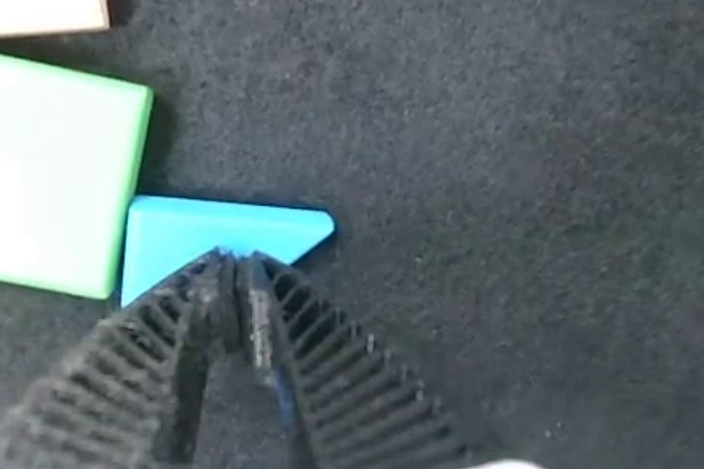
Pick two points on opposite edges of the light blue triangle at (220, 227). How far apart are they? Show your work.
Real span ≈ 3.2 cm
Endpoints: (122, 252), (302, 207)
Apparent span = √((302 − 122)² + (252 − 207)²) = 186 px
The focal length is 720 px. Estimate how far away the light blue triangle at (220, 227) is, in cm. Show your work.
Distance from the camera = focal length × real span / apparent span = 720 × 3.2 / 186 = 12.4 cm
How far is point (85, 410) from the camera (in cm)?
9.0
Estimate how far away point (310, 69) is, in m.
0.13
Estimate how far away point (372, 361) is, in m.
0.10
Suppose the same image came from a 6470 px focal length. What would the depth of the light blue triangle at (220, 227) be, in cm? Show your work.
Distance from the camera = focal length × real span / apparent span = 6470 × 3.2 / 186 = 111.3 cm
